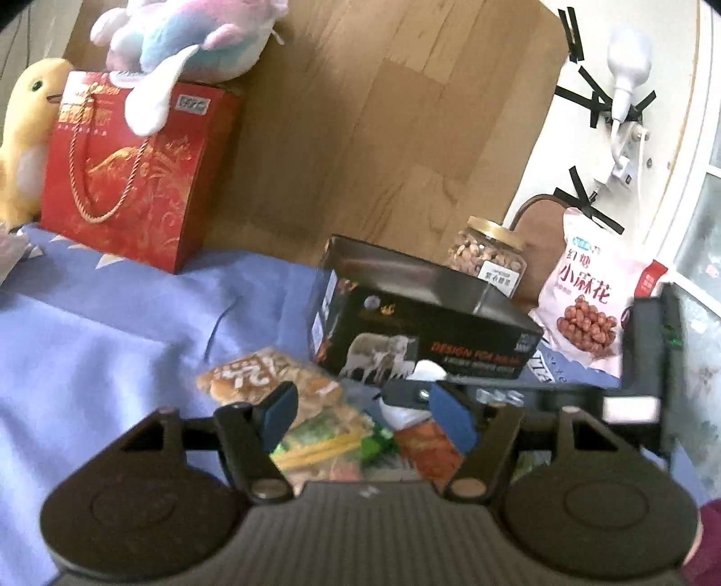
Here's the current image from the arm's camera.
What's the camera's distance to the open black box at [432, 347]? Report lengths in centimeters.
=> About 26.5 cm from the camera.
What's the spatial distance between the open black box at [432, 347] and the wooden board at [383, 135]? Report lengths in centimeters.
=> approx 29.1 cm
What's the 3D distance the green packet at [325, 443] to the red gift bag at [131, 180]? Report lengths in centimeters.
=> I'd say 30.1 cm.
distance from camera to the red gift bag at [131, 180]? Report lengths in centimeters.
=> About 25.2 cm from the camera.
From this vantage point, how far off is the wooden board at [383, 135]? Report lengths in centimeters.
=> The depth is 39.7 cm.
